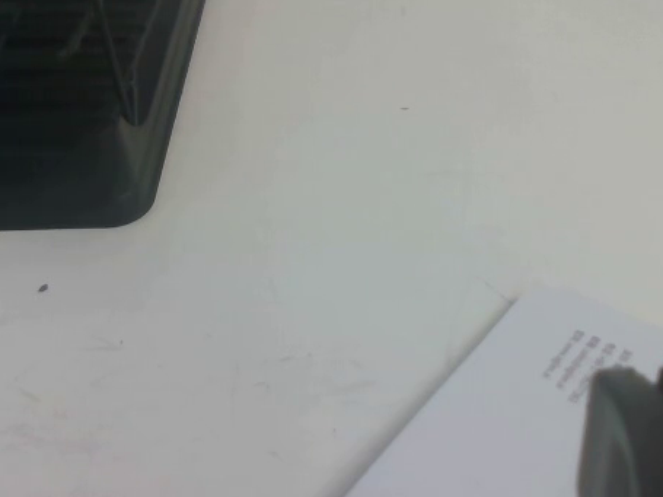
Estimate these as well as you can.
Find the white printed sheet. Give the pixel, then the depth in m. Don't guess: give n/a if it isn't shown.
column 483, row 488, 0.252 m

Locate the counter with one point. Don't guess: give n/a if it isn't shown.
column 439, row 79

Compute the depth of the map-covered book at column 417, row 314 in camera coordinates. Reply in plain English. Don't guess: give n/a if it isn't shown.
n/a

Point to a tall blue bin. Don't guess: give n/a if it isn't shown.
n/a

